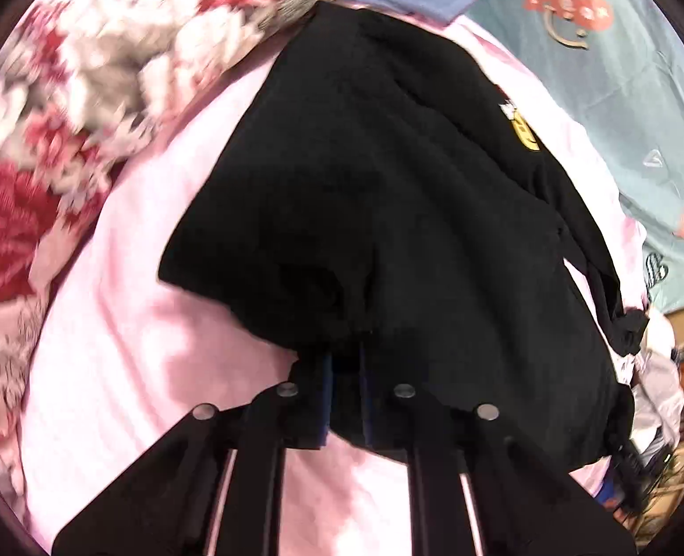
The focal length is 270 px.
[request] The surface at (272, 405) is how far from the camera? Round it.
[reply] 7 centimetres
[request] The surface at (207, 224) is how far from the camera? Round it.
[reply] 10 centimetres
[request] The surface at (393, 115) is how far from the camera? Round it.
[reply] 13 centimetres
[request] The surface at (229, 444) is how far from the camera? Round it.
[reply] 6 centimetres
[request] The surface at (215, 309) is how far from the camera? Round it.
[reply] 10 centimetres
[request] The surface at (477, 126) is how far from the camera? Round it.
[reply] 15 centimetres
